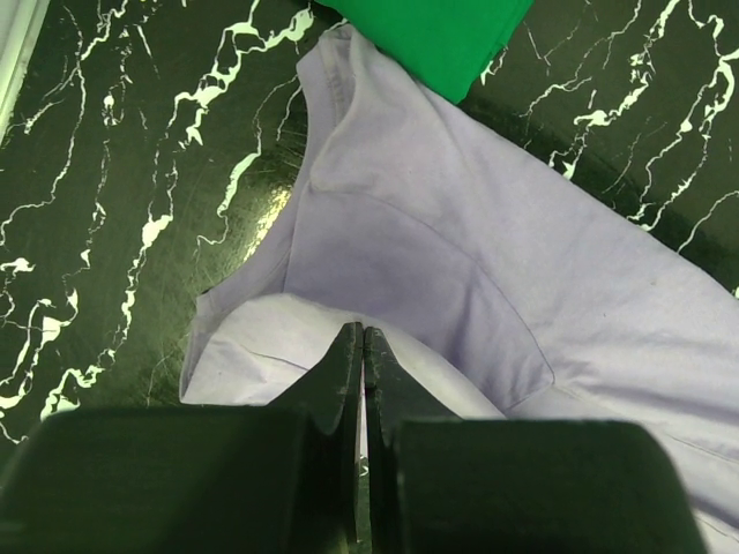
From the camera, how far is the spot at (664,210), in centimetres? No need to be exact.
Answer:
29 cm
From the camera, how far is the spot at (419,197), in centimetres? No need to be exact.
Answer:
29 cm
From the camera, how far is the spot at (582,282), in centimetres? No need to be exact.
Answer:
30 cm
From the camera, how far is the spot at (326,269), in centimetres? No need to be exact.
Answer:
30 cm
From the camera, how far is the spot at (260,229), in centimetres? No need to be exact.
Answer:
30 cm
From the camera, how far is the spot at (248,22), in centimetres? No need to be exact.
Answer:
27 cm
